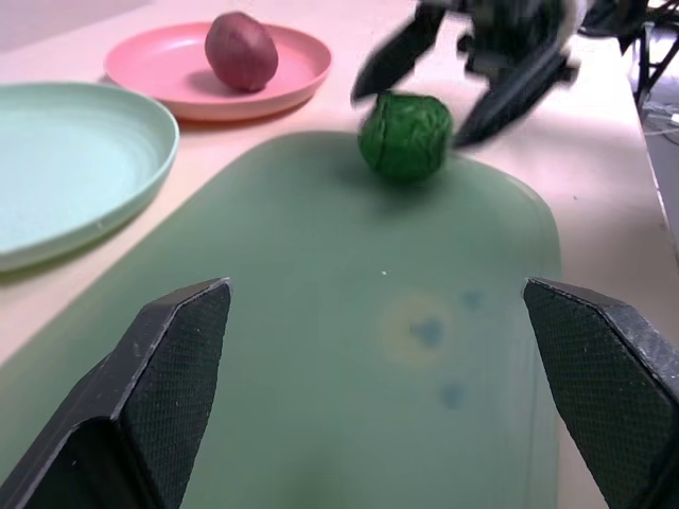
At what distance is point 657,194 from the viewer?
11.23 inches

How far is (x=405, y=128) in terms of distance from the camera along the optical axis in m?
0.237

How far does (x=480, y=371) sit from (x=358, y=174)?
15.1 cm

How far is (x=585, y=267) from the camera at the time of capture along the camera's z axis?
0.230 meters

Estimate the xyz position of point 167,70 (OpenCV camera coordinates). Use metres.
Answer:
(-0.158, -0.170, 0.379)

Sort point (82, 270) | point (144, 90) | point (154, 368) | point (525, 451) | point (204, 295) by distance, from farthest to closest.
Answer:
point (144, 90) > point (82, 270) > point (525, 451) > point (204, 295) > point (154, 368)

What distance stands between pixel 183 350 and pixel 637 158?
0.367m

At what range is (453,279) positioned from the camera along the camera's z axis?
213mm

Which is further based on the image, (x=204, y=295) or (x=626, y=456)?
(x=204, y=295)

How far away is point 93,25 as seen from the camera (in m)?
0.487

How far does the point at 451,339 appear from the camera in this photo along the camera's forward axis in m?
0.188

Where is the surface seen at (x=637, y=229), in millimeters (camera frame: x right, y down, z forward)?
(185, -17, 256)

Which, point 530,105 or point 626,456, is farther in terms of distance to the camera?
point 530,105

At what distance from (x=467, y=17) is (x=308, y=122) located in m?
0.136

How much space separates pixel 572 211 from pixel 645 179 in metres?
0.084

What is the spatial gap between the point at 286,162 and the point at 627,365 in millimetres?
247

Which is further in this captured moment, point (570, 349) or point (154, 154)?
point (154, 154)

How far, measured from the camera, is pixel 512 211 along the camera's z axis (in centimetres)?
25.6

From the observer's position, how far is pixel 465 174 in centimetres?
28.1

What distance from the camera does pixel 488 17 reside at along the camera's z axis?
232 millimetres

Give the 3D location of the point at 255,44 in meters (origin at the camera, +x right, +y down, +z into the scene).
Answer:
(-0.067, -0.169, 0.330)

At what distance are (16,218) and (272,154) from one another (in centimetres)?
15.6

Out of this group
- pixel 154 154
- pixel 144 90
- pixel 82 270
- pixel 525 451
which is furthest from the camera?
pixel 144 90
